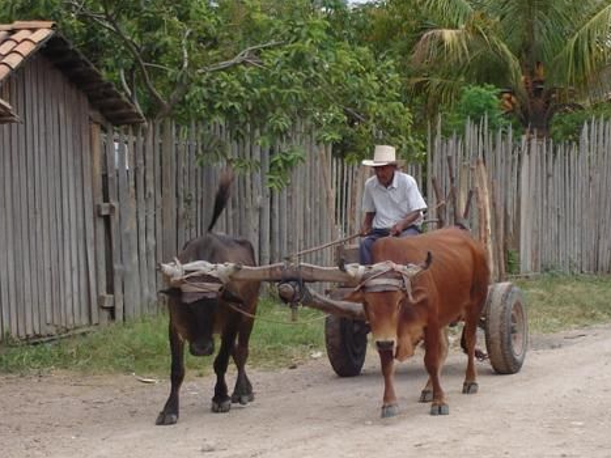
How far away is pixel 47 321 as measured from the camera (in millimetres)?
12768

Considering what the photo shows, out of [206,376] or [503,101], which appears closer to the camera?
[206,376]

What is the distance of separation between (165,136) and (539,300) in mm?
5755

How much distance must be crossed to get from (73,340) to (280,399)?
3.45m

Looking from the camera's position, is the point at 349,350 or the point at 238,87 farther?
the point at 238,87

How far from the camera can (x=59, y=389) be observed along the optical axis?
10858 millimetres

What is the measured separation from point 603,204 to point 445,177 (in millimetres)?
4248

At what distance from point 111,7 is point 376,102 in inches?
131

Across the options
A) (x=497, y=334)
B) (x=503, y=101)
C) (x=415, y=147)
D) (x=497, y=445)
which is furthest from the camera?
(x=503, y=101)

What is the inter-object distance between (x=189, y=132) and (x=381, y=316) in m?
5.98

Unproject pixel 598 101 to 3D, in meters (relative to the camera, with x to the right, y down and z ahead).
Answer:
(5.93, -2.58, 23.59)

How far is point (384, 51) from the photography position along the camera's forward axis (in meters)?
23.9

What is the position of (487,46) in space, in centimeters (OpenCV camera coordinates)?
(328, -329, 2105)

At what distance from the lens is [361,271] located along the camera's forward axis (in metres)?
8.77

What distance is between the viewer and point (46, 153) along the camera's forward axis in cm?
1292

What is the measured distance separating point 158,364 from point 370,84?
4.42 meters

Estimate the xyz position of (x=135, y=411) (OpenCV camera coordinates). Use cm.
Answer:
(-143, 153, 985)

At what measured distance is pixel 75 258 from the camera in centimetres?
1319

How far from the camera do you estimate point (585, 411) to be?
8.82 metres

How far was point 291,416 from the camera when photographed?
9257 millimetres

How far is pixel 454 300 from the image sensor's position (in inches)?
381

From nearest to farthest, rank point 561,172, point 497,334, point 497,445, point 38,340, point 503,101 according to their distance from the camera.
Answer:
point 497,445 < point 497,334 < point 38,340 < point 561,172 < point 503,101
